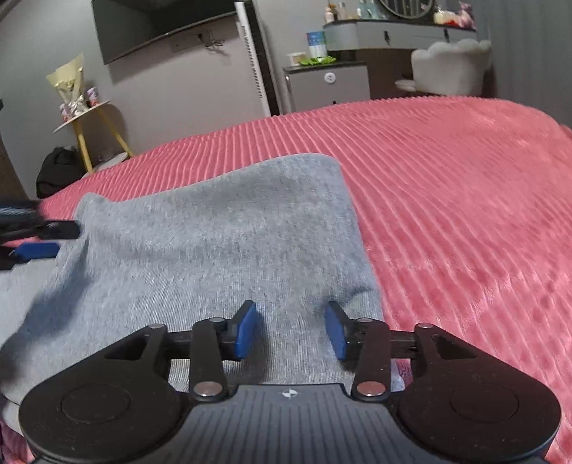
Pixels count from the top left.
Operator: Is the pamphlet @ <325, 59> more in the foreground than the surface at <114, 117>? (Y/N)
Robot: This image doesn't seem to have a pamphlet in it.
